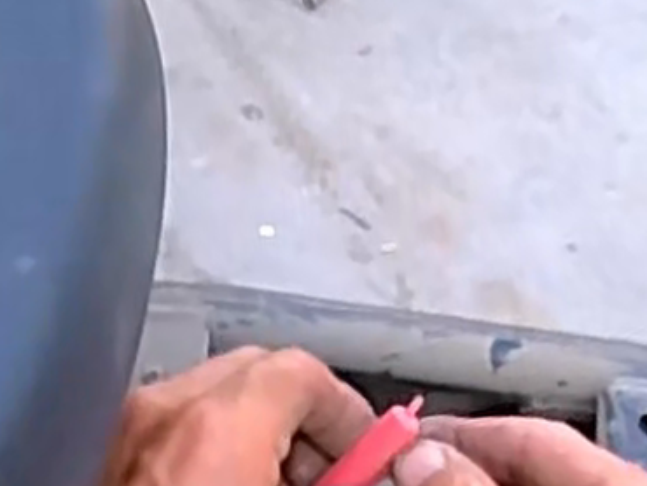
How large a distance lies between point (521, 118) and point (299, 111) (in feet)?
0.70

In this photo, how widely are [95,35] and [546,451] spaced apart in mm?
176

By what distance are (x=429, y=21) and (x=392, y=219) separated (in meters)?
0.26

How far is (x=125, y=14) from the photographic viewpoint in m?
0.34

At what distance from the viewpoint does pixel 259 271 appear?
1.16 m

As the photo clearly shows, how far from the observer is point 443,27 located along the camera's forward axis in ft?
4.45

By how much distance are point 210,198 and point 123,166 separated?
87.7cm

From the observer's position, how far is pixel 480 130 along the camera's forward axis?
1282 mm

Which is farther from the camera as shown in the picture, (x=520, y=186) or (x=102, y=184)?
(x=520, y=186)

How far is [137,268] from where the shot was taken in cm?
33.1

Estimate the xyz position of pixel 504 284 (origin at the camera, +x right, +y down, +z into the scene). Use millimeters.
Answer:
(156, 35, 1165)

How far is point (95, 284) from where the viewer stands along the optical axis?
0.31m

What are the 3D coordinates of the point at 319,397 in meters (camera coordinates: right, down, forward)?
(-0.001, 0.045, 0.394)

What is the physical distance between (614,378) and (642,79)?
0.91 meters

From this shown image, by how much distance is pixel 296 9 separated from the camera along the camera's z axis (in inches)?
53.49

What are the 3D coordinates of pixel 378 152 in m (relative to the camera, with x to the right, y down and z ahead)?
(0.052, -0.085, 1.263)

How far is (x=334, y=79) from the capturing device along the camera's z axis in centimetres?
130.3

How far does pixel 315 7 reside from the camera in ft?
4.47

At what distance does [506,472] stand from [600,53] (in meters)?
1.02
